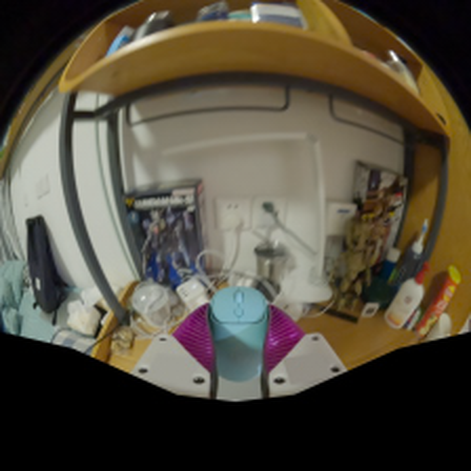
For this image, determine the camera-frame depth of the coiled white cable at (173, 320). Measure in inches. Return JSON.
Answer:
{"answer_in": 16}
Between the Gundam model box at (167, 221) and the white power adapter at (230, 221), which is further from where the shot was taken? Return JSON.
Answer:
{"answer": "white power adapter"}
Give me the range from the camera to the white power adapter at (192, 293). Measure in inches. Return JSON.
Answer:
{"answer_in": 17}
